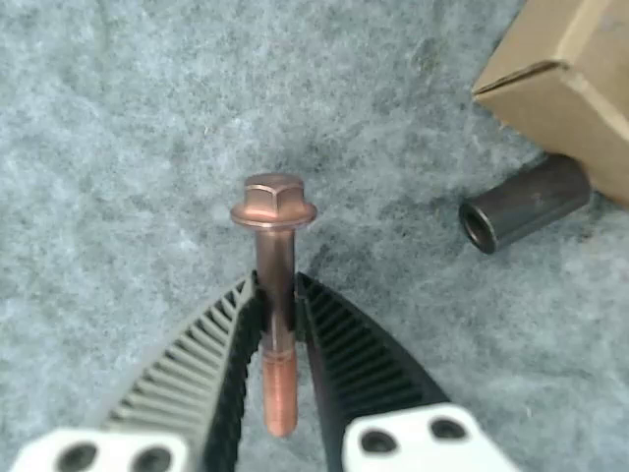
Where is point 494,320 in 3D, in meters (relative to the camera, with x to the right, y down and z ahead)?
(0.056, 0.025, 0.139)

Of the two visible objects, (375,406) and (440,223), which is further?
(440,223)

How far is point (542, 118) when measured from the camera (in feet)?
0.38

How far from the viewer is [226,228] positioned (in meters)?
0.13

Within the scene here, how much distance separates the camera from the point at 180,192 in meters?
0.13

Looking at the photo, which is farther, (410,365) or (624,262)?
(624,262)

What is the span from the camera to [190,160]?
12.7 centimetres

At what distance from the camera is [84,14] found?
0.12 metres

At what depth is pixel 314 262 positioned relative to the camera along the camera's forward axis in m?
0.13

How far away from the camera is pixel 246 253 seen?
131mm

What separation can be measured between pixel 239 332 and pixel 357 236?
4.8cm

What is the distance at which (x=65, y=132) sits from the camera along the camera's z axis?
4.91 inches

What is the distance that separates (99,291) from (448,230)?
0.346ft

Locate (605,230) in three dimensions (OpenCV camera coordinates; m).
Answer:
(0.089, -0.003, 0.136)

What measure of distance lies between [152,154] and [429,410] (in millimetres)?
98

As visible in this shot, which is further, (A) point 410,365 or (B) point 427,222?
(B) point 427,222

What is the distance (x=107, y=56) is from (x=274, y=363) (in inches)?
3.81
